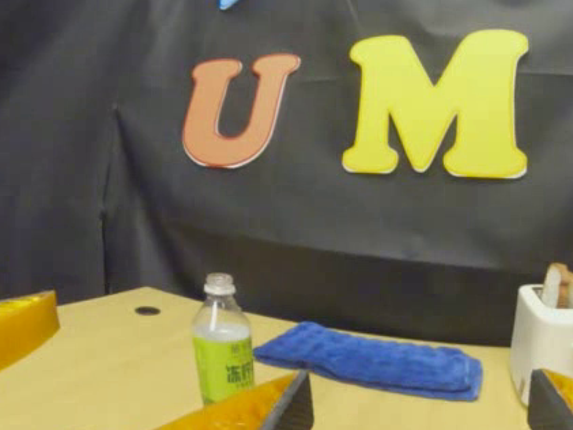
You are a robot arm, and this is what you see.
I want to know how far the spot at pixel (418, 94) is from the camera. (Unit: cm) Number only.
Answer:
79.8
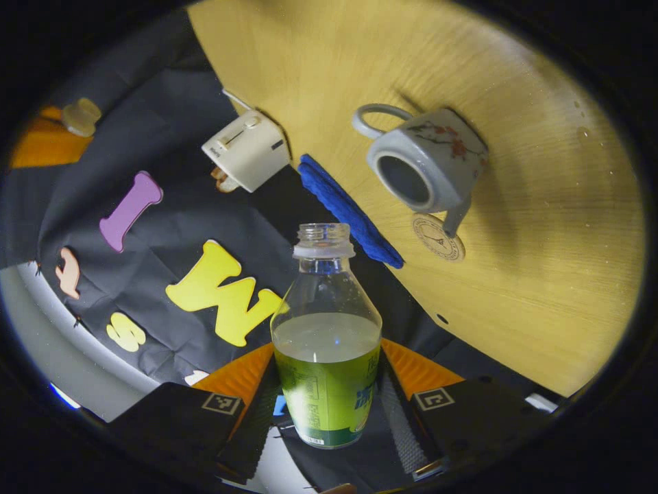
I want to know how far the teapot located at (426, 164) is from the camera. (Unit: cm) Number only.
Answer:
9.0
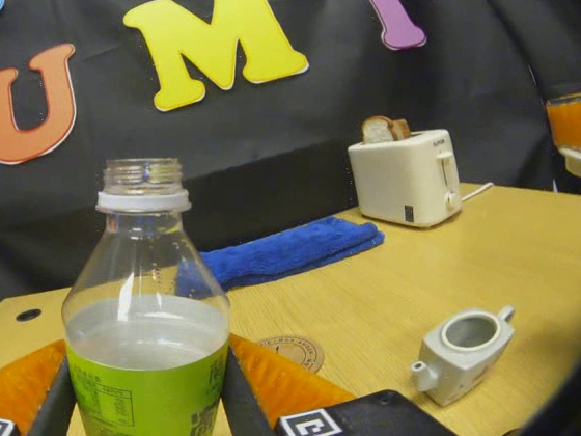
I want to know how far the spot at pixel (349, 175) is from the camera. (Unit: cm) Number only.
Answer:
68.0
